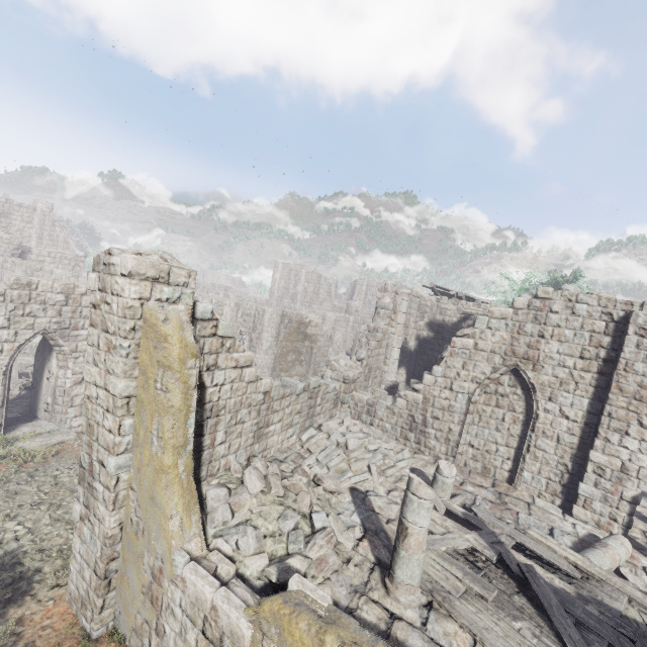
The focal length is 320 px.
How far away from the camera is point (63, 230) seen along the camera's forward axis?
102 ft

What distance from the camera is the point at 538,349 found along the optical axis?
11.0 m

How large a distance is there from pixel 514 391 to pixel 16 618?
558 inches

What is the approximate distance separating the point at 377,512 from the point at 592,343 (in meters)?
8.53

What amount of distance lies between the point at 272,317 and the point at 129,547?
1755 cm

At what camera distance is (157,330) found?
18.9 ft

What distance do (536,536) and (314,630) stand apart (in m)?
7.01

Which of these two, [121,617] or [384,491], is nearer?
[121,617]

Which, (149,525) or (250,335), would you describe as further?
(250,335)

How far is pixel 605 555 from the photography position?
25.9 feet

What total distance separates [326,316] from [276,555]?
3167 centimetres

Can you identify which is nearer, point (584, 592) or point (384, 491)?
point (584, 592)

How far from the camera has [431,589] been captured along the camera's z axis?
6.46 metres

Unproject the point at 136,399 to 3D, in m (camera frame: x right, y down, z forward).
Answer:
(-3.48, 1.42, 6.04)

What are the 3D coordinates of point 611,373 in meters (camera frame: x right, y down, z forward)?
(8.93, 1.55, 10.04)

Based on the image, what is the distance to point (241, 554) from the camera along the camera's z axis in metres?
6.35

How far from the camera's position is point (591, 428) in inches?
400

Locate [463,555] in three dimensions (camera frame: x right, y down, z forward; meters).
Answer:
(3.21, 5.32, 7.42)

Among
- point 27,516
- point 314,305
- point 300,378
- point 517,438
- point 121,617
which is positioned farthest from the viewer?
point 314,305

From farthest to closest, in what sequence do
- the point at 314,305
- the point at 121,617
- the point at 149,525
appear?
the point at 314,305, the point at 121,617, the point at 149,525

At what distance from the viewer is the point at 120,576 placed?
20.5ft

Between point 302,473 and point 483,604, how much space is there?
4.86 m

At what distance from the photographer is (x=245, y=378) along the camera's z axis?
29.2ft
